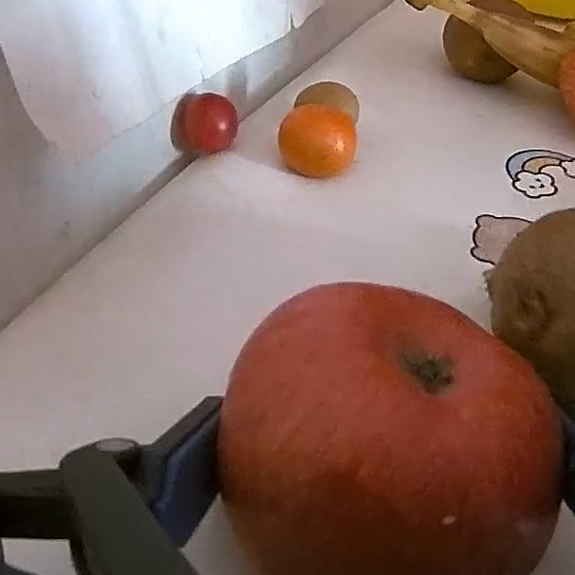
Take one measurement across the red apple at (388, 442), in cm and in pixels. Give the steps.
Physical size ≈ 6.2 cm
Edge pixels: (217, 442), (563, 442)
Apparent size = 563 - 217 = 346 px
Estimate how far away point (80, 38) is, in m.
0.19
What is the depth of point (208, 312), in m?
0.21
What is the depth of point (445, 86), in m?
0.39
